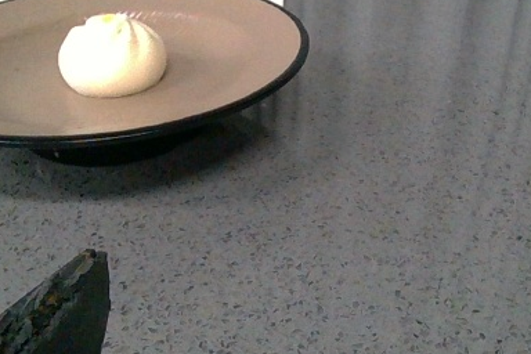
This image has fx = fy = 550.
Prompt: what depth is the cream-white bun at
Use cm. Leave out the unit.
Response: 28.9

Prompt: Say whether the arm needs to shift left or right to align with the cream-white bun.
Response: left

